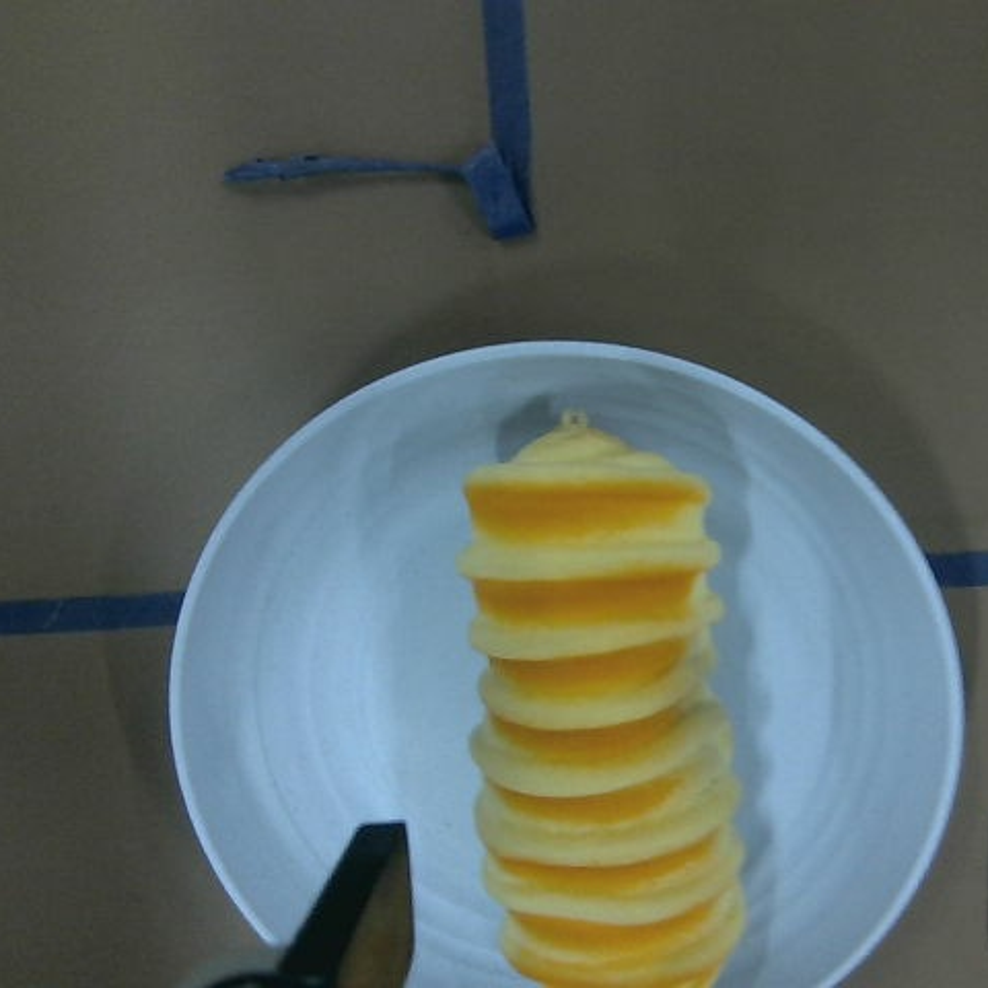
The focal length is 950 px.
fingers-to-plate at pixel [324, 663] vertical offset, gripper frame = up 0.003m
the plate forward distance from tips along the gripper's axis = 0.099m
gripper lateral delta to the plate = left 0.094m
